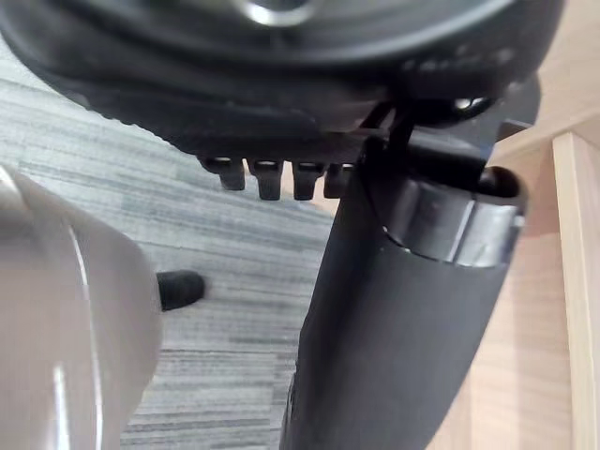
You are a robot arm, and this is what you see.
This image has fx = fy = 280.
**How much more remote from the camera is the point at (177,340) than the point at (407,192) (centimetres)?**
About 46.6 centimeters.

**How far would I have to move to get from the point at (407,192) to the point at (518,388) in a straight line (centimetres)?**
About 73.7 centimeters.

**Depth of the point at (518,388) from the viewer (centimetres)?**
About 57.1 centimeters.

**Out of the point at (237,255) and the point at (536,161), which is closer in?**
The point at (536,161).

